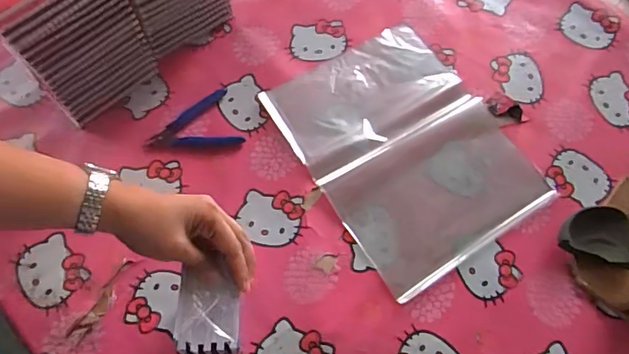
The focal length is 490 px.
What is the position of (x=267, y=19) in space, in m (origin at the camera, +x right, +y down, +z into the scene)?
(-0.069, -0.233, 0.722)

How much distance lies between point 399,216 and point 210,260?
0.840ft

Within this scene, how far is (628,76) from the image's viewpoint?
0.69 metres

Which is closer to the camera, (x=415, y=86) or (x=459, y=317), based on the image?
(x=459, y=317)

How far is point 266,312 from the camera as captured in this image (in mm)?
567

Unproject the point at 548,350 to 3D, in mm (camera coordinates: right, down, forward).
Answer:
(266, 198, 557)

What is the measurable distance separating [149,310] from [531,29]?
65.3 cm

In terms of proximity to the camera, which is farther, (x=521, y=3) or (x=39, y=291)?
(x=521, y=3)

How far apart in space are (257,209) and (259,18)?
0.29 m

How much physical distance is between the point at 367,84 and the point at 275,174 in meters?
0.18

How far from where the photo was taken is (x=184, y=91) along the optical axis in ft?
2.21

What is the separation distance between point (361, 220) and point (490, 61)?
30.6 centimetres

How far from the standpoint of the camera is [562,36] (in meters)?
0.72

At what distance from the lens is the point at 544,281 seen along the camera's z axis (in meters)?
0.58

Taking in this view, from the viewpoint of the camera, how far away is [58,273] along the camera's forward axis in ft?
1.89

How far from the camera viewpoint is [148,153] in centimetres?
63.5

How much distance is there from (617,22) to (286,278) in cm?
61.2

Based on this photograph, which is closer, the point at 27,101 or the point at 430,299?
the point at 430,299

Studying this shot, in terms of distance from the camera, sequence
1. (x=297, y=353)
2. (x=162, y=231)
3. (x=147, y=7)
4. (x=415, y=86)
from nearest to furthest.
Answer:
(x=162, y=231)
(x=297, y=353)
(x=147, y=7)
(x=415, y=86)

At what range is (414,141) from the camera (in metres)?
0.65

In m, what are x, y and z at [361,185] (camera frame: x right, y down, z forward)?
(0.059, 0.010, 0.619)

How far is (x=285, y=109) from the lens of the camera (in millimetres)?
664

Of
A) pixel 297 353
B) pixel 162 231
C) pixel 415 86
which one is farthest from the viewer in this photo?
pixel 415 86
